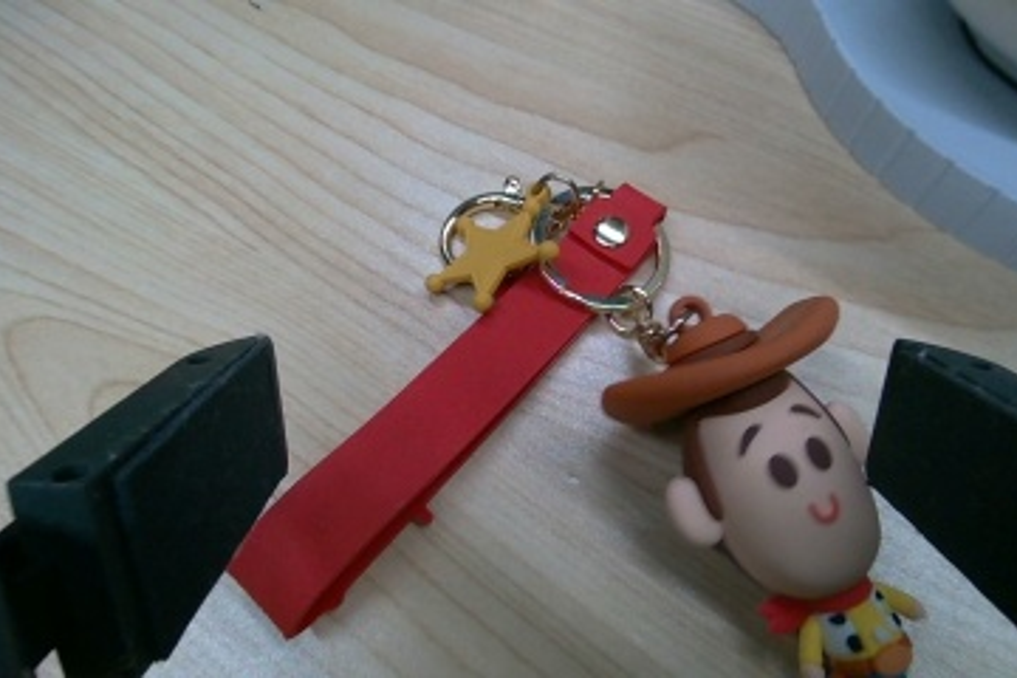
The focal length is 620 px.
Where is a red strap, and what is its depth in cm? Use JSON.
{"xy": [348, 507], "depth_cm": 10.3}
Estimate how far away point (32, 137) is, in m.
0.162
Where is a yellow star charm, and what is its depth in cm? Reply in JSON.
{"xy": [501, 250], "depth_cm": 12.8}
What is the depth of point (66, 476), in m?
0.054
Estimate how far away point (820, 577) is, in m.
0.087
